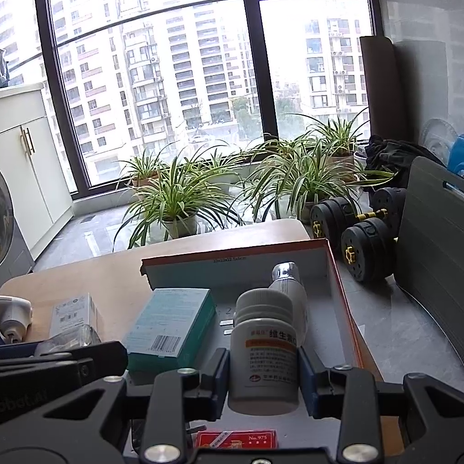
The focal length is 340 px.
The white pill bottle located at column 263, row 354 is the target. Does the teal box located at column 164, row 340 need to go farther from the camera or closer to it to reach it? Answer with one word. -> closer
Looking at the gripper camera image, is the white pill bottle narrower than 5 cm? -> yes
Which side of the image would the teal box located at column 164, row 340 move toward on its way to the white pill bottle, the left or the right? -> right
